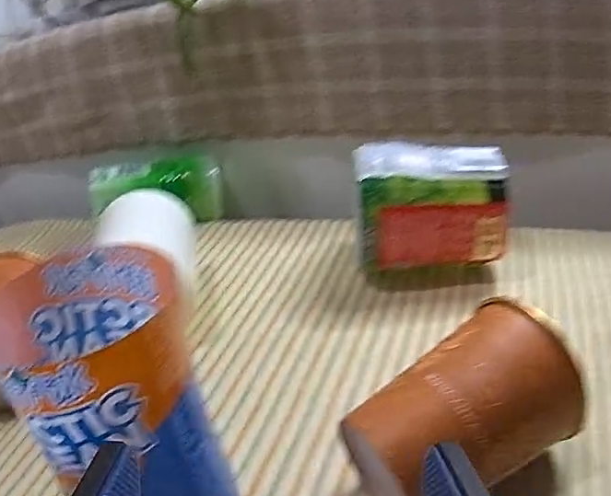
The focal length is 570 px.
> What is the distance between the camera and pixel (358, 163)? Use inches.
~13.6 inches
> How much distance separates the camera from pixel (152, 175)? Use inches.
~18.6 inches
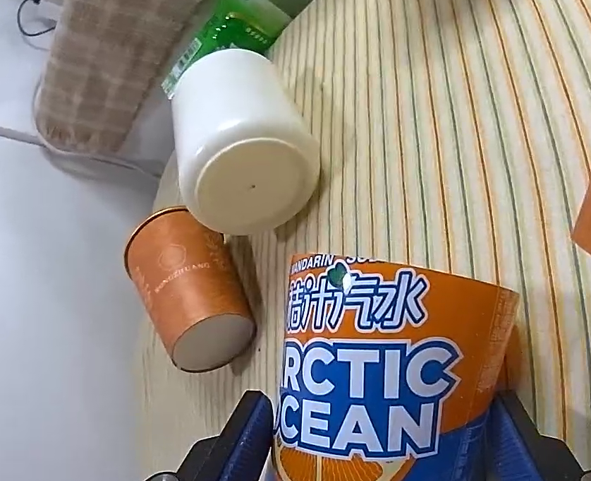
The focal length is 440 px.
> What is the distance between the camera and pixel (395, 181)? Use inches.
~6.8 inches
> How much distance separates the camera from pixel (124, 361)? Use inches.
~19.9 inches
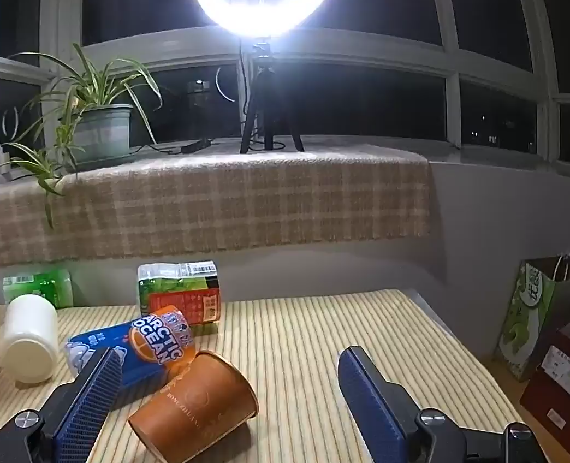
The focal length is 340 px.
> What is the distance between the camera and pixel (217, 89)? Use inches.
~44.3 inches
> How much distance separates the camera from pixel (346, 339)? Use inches.
~14.7 inches
